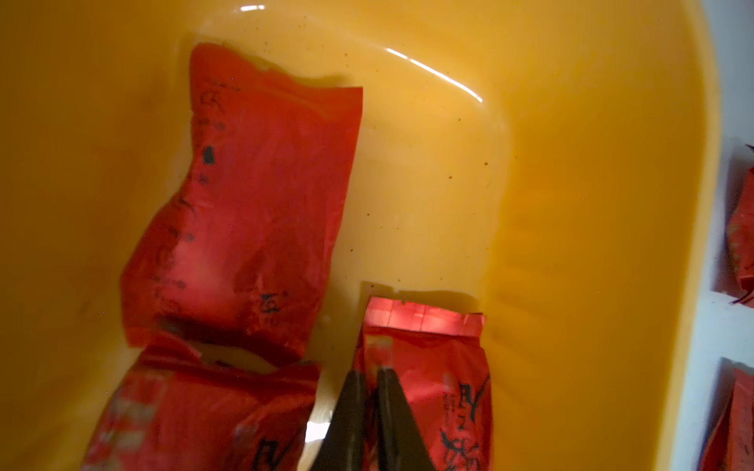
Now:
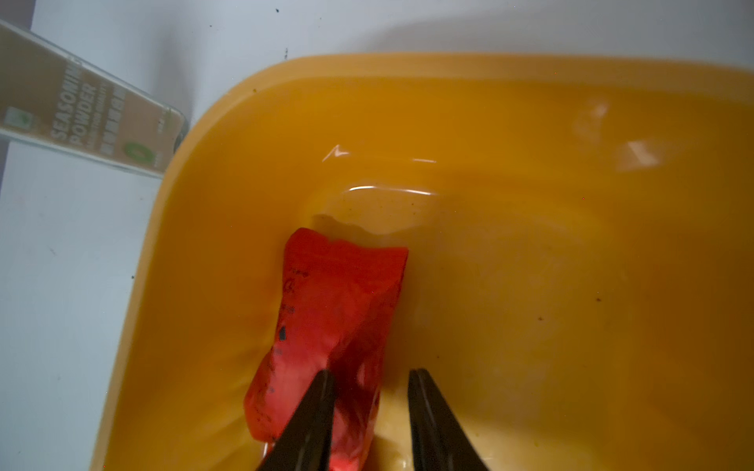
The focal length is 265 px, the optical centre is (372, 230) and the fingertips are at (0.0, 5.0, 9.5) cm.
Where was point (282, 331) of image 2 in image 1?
[207, 153]
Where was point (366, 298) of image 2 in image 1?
[324, 132]
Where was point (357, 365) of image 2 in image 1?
[314, 209]
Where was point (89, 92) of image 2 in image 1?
out of view
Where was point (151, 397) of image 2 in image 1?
out of view
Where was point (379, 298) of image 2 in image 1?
[340, 134]
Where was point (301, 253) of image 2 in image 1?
[221, 66]
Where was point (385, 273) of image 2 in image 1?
[341, 108]
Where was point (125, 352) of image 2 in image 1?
out of view
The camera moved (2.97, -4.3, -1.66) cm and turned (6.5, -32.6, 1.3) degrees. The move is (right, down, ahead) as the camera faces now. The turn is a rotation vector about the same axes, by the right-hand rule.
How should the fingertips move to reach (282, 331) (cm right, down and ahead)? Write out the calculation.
Match in image 1: (207, 153)
Lens distortion: small
Corrected for the turn = (207, 153) rotated by (-6.5, 32.6, -1.3) degrees = (376, 196)
Shift in y = 196 − 331 = -135 px
Pixels from centre = 196 − 230 = -34 px
Depth = (focal length × move down − pixels from centre × move ahead) / shift = (265 × (-4.3) − (-34) × (-1.66)) / (-135) = (-1139.5 − 56.44) / (-135) = -1195.94 / (-135) = 8.9 cm
Right of the camera ≈ -3.0 cm
Down from the camera ≈ 3.2 cm
From the fingertips = (right, down, depth) − fingertips = (-3.0, 3.2, 8.9) − (0.0, 5.0, 9.5) = (-3.0, -1.8, -0.6) cm
If I closed now, would that point be between the fingertips? no
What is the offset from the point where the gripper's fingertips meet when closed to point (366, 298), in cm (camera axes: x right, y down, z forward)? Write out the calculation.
Match in image 1: (324, 132)
Lens distortion: small
Corrected for the turn = (324, 132) rotated by (-6.5, 32.6, -1.3) degrees = (478, 160)
Shift in y = 160 − 298 = -138 px
Pixels from centre = 160 − 230 = -70 px
Depth = (focal length × move down − pixels from centre × move ahead) / shift = (265 × (-4.3) − (-70) × (-1.66)) / (-138) = (-1139.5 − 116.2) / (-138) = -1255.7 / (-138) = 9.1 cm
Right of the camera = (x − centre x) × depth / focal length = (366 − 372) × 9.1 / 265 = -0.2 cm
Down from the camera = (y − centre y) × depth / focal length = (298 − 230) × 9.1 / 265 = 2.3 cm
From the fingertips = (right, down, depth) − fingertips = (-0.2, 2.3, 9.1) − (0.0, 5.0, 9.5) = (-0.2, -2.7, -0.4) cm
If I closed now, would that point be between the fingertips? no
